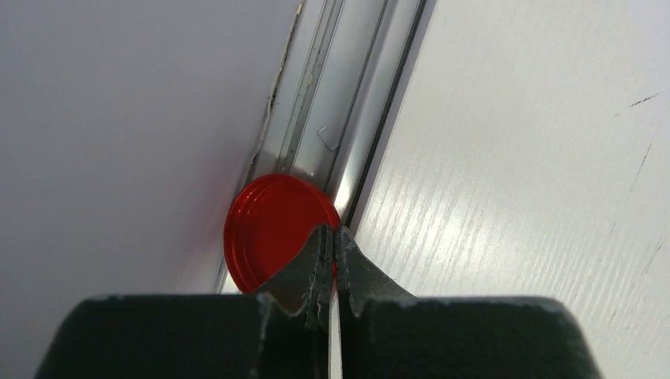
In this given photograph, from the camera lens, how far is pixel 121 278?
0.18 m

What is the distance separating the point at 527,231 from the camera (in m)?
0.16

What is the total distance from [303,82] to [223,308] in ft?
0.53

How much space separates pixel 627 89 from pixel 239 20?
187 millimetres

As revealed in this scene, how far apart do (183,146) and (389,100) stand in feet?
0.35

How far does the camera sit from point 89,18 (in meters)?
0.16

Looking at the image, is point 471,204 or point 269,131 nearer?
point 471,204

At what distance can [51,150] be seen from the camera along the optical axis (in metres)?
0.17

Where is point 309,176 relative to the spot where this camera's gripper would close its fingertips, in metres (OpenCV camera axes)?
(-0.015, -0.027, 0.035)

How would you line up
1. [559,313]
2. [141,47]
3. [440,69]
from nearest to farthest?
[559,313] → [440,69] → [141,47]

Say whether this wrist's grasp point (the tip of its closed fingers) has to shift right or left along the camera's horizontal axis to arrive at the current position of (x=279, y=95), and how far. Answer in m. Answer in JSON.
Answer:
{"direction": "left", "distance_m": 0.030}

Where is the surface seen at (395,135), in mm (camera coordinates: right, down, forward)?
(24, -25, 147)

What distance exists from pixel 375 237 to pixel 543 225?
8.2 centimetres

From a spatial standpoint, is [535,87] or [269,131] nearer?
[535,87]

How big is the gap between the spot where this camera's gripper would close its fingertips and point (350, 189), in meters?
0.02

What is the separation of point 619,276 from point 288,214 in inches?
6.67

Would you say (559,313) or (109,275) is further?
(109,275)

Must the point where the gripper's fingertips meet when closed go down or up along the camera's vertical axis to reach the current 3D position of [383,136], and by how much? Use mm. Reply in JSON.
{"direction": "up", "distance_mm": 43}

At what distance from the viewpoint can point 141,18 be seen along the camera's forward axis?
0.17 meters

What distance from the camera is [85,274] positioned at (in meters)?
0.18

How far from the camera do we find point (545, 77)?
15.1cm

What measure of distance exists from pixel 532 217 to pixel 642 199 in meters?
0.06

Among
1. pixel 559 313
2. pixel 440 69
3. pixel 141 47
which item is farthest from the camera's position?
pixel 141 47

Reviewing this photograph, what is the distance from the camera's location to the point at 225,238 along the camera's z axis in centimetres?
16.8

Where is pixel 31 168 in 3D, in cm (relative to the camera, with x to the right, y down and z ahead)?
(-15.9, -1.3, 17.4)

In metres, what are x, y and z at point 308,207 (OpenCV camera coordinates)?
(-0.015, 0.007, 0.161)

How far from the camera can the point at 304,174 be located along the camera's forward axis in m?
0.18
